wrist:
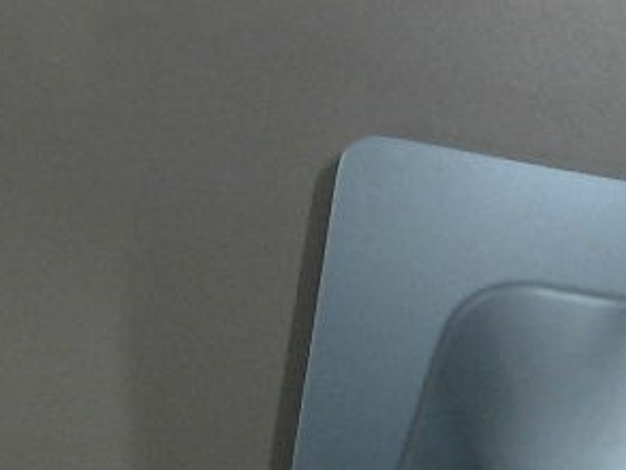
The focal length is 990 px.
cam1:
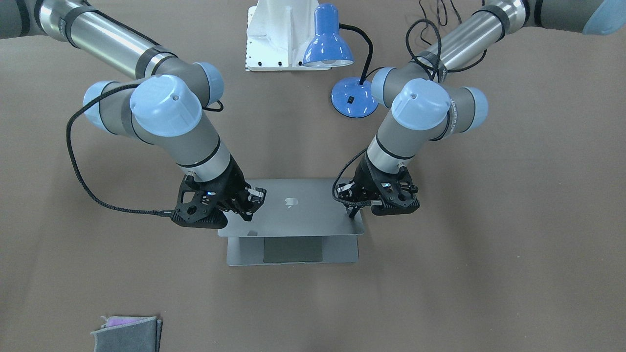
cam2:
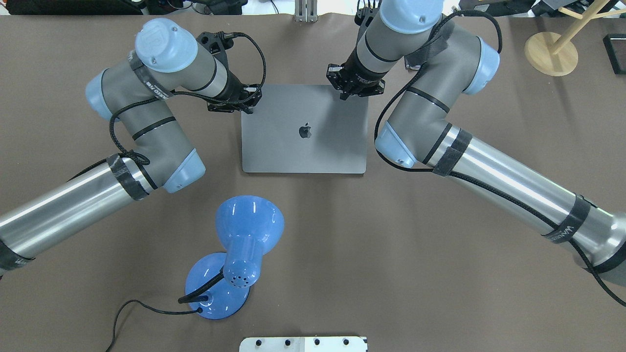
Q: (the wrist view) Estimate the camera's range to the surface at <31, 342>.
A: 25.4 cm
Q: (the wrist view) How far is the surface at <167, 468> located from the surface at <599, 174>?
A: 13.9 cm
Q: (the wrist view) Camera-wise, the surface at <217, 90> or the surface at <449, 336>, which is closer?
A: the surface at <449, 336>
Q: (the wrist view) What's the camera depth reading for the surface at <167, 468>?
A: 25.7 cm
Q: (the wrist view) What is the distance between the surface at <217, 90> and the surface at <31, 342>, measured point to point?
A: 7.7 cm
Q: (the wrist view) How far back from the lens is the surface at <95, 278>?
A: 25.7 cm
